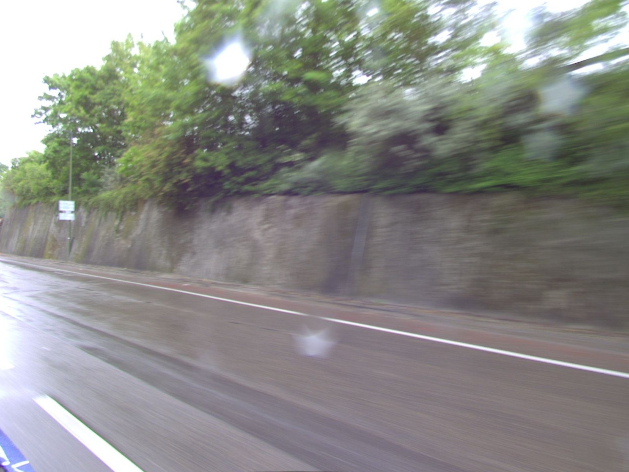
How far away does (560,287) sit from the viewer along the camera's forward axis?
6036mm

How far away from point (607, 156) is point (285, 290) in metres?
6.98

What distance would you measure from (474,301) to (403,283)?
1.42 meters

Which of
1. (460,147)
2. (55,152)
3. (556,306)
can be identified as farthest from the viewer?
(55,152)

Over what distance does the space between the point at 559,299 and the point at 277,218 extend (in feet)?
22.9

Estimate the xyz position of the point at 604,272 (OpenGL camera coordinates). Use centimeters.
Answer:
(412, -50, -575)

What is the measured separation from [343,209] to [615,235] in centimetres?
516

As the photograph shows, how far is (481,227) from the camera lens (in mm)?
7080

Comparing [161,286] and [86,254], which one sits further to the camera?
[86,254]

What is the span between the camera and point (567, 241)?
6.16m

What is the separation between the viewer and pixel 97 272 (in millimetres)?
18764

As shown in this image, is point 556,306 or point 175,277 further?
point 175,277

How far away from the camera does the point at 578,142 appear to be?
666 centimetres

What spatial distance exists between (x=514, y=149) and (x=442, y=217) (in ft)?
5.47

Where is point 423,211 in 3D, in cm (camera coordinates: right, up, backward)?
(218, 47, -794)

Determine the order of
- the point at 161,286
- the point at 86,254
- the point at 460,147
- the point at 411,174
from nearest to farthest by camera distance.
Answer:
the point at 460,147
the point at 411,174
the point at 161,286
the point at 86,254

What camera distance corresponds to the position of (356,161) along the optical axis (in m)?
10.7

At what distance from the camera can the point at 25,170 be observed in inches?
1453

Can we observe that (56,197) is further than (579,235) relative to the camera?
Yes

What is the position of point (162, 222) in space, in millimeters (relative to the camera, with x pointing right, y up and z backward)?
(-6299, 547, -16010)

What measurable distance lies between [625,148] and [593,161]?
421 millimetres

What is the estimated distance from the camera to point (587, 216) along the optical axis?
238 inches

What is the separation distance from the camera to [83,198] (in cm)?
2603
